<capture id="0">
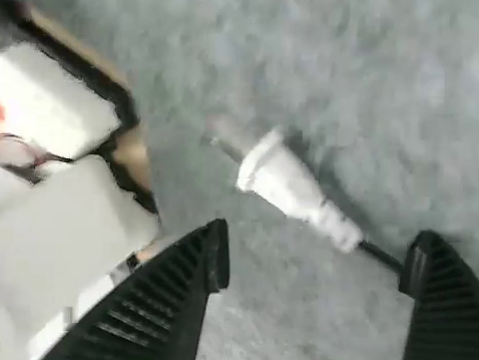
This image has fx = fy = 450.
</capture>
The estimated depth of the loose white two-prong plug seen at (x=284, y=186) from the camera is 12.9 cm.
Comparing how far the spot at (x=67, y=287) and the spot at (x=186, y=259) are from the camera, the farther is the spot at (x=67, y=287).
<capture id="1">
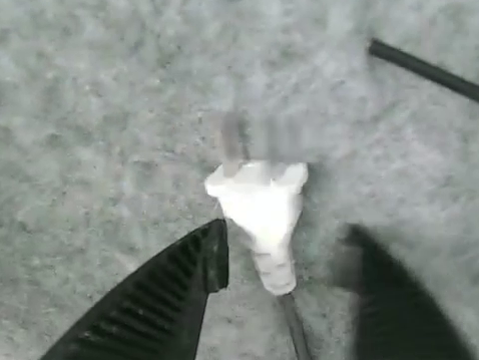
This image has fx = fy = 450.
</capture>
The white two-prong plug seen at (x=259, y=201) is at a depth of 12.2 cm.
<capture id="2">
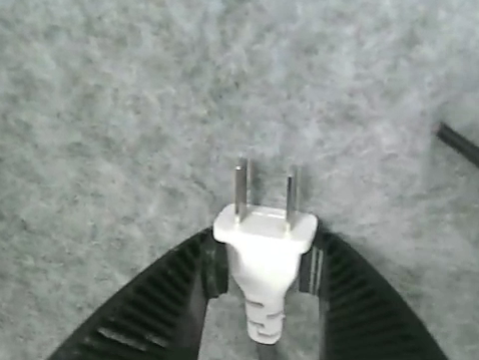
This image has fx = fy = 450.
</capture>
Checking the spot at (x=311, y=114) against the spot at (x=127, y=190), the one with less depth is the spot at (x=311, y=114).
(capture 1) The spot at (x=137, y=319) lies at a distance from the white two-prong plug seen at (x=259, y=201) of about 4.4 cm.
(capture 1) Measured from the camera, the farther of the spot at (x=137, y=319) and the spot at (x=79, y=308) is the spot at (x=79, y=308).
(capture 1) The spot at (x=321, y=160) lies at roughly 12.1 cm from the camera.
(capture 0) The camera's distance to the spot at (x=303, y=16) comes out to 11.2 cm.
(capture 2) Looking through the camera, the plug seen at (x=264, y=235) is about 11.6 cm away.
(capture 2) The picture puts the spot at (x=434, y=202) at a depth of 11.4 cm.
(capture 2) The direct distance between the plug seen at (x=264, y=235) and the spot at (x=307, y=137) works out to 2.7 cm.
